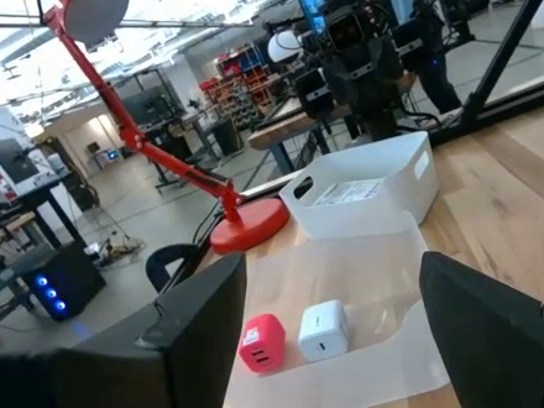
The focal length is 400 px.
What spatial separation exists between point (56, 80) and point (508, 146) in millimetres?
4857

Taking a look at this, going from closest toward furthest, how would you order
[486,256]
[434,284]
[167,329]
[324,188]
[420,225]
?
[167,329]
[434,284]
[486,256]
[420,225]
[324,188]

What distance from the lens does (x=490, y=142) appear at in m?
0.596

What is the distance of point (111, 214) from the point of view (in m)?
4.608

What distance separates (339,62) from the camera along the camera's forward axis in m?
0.560

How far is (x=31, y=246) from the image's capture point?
3673 mm

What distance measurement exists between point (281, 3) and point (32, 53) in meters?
2.779

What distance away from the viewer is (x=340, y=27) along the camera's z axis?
536 millimetres

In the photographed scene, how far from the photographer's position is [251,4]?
4791mm

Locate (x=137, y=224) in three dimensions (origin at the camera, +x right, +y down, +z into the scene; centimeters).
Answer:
(-150.3, 23.2, 466.2)

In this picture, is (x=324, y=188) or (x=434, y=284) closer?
(x=434, y=284)

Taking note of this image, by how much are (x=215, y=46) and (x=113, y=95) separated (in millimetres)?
4471

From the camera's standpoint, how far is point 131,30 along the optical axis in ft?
15.242

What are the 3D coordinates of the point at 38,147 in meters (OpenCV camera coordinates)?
(-2.306, -0.559, 4.163)

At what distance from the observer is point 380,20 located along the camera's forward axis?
546 millimetres

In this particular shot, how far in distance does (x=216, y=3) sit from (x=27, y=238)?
3.225 meters

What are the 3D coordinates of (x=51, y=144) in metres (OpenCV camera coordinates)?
(-2.321, -0.634, 4.417)

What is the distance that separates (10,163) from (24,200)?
373mm

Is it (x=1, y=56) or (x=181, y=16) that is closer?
(x=1, y=56)

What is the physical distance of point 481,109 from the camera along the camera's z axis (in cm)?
65.2

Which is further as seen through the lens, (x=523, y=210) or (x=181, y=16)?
(x=181, y=16)

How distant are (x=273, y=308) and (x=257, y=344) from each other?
107mm

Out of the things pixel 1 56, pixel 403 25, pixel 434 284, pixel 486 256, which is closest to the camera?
pixel 434 284
